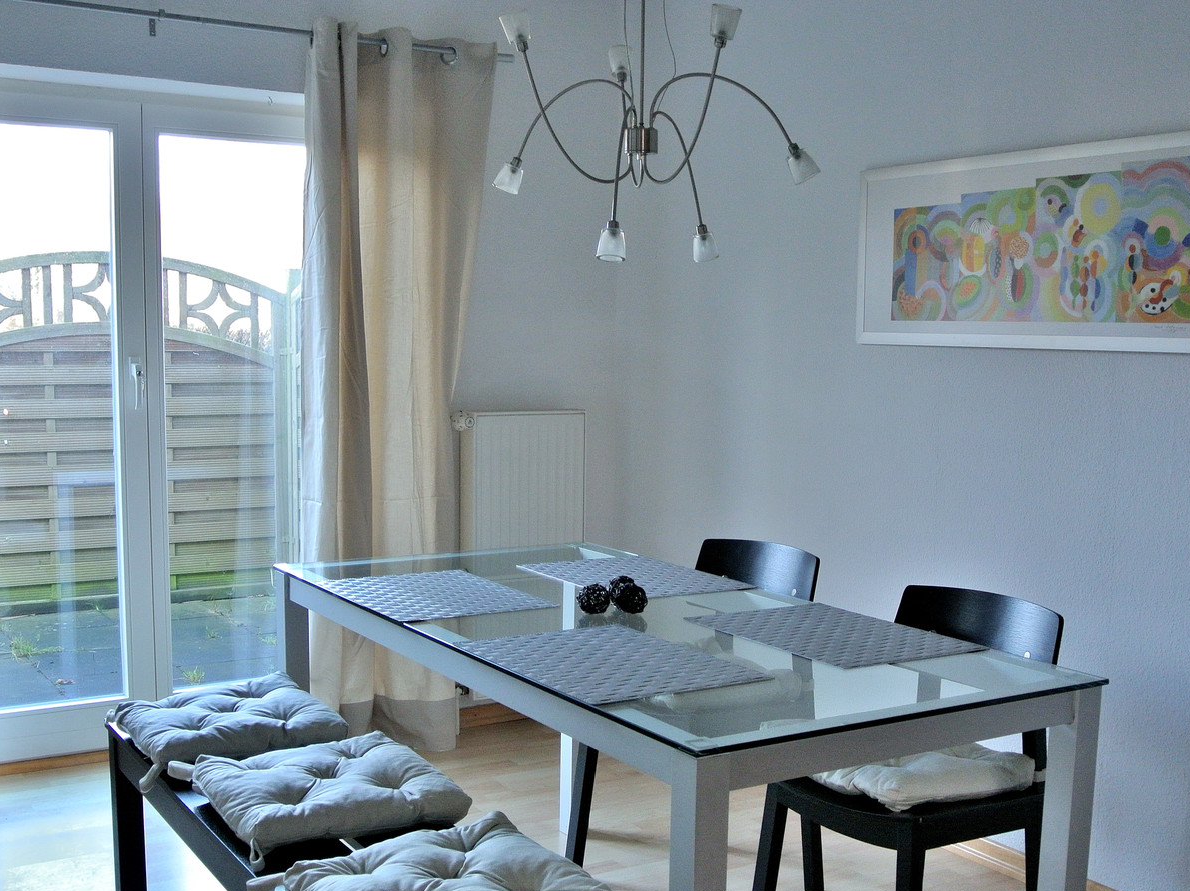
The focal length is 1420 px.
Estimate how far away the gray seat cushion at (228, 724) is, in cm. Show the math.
Edges: (138, 786), (349, 728)
Actual size ≈ 45.3 cm
Apparent size = √((349 − 138)² + (786 − 728)²) = 219 px
Depth = focal length × actual size ÷ apparent size = 1420 × 45.3 ÷ 219 = 293.7 cm
